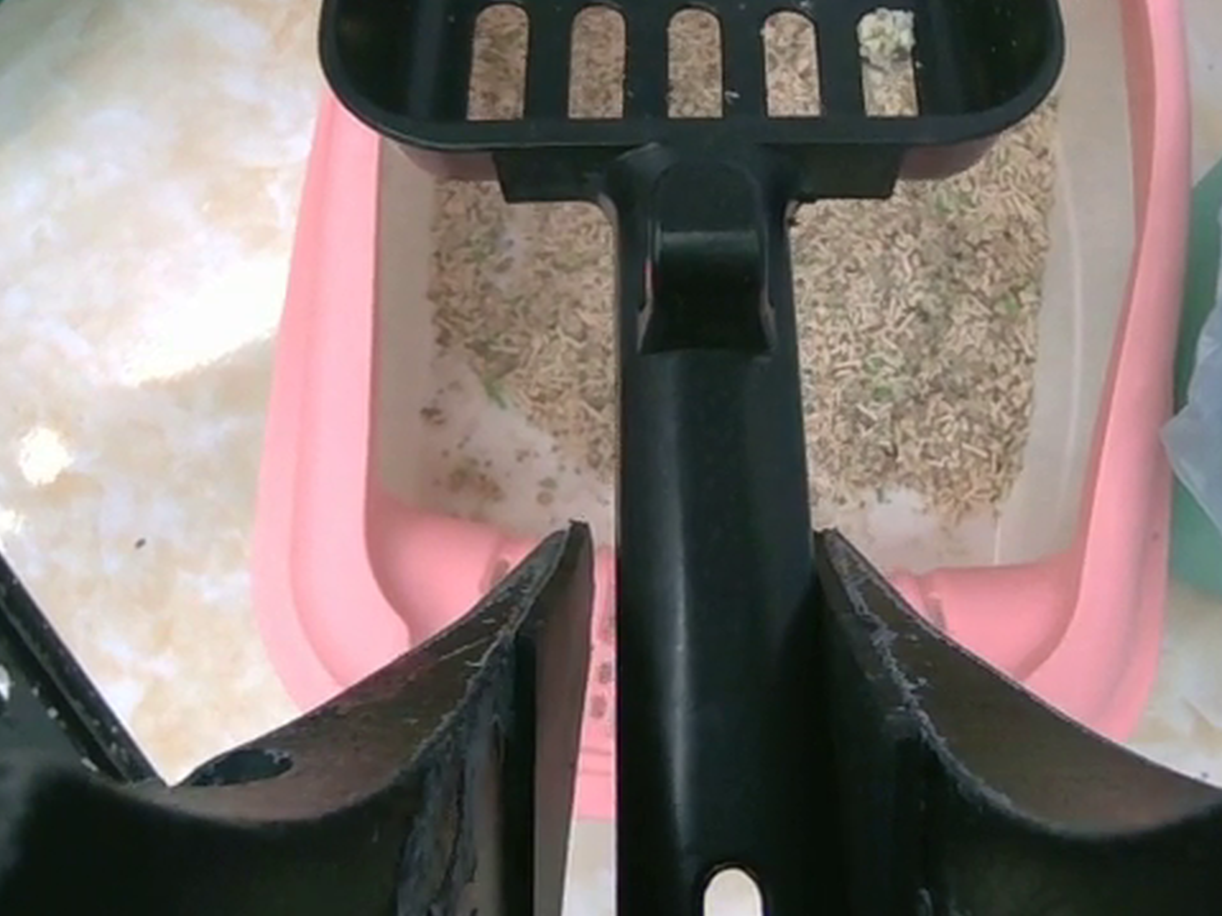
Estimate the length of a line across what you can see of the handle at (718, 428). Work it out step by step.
True span ≈ 8.1 cm
Edges: (711, 155), (730, 866)
Apparent span = √((730 - 711)² + (866 - 155)²) = 711 px
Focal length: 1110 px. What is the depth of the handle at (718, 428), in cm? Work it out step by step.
Distance from the camera = focal length · true span / apparent span = 1110 · 8.1 / 711 = 12.6 cm
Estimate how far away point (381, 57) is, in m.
0.15
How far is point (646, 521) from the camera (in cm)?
12.7
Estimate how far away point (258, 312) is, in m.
0.43
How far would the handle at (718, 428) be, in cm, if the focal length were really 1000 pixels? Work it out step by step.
Distance from the camera = focal length · true span / apparent span = 1000 · 8.1 / 711 = 11.4 cm
